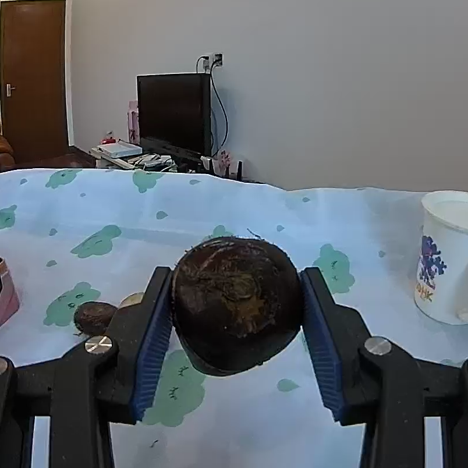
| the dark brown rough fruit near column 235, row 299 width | 4.1 cm |
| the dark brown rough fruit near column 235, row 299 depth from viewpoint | 10.0 cm |
